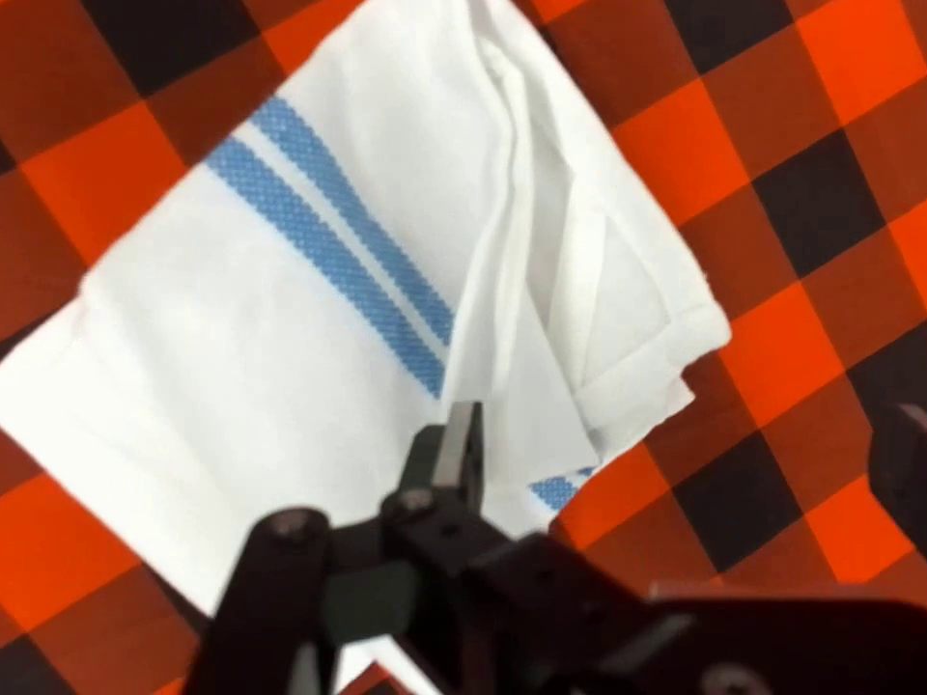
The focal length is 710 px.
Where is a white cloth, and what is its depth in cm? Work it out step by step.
Position in the image: (412, 254)
Edge pixels: (153, 566), (603, 127)
Span in pixels = sqrt((603 - 153)**2 + (566 - 127)**2) = 629 px
Actual span ~ 17.9 cm
Distance from the camera = focal length * actual span / span in pixels = 710 * 17.9 / 629 = 20.2 cm
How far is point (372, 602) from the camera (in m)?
0.11
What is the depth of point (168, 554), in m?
0.20
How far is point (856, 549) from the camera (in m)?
0.28
